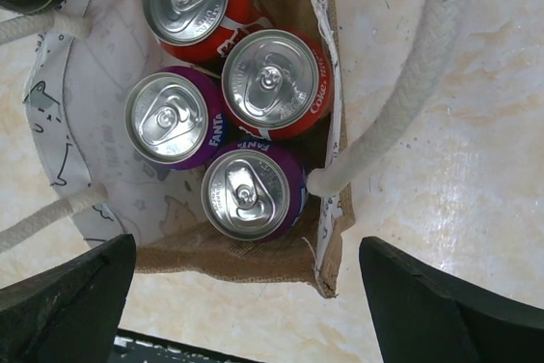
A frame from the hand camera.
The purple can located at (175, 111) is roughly 0.06 m across.
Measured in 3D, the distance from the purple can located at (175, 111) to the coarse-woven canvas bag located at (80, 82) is 0.07 m.
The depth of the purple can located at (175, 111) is 0.22 m.
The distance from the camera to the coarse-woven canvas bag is 0.25 m.
